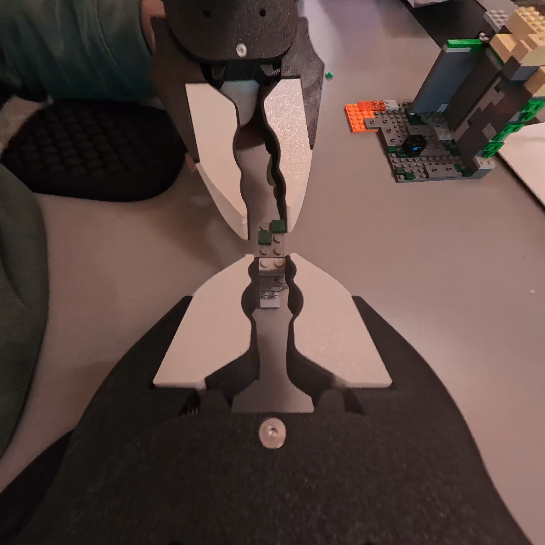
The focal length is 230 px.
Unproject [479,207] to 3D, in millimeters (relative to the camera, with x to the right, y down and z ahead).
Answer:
(214, -67, 236)

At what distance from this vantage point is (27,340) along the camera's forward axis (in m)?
0.170

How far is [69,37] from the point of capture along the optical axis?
0.706 ft

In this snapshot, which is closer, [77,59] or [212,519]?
[212,519]

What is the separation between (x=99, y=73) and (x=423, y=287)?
0.384 metres

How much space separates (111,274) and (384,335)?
8.79 inches

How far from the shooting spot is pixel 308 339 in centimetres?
7.6

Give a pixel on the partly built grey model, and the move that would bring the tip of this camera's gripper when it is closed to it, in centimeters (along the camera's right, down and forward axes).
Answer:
[460, 129], offset (21.1, -15.2, 11.4)

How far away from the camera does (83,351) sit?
0.591 ft

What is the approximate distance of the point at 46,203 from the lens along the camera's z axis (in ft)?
0.767

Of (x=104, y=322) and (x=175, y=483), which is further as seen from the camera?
(x=104, y=322)

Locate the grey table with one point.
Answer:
(383,265)

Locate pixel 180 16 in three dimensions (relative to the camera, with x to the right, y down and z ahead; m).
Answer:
(-0.047, -0.132, 0.118)

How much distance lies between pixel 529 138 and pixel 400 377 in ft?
1.267

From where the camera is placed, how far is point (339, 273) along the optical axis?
0.207 m

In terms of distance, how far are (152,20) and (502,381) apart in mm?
324

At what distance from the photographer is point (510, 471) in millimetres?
152

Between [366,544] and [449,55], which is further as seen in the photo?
[449,55]

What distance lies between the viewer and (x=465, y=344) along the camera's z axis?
0.184 m

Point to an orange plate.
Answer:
(358, 116)
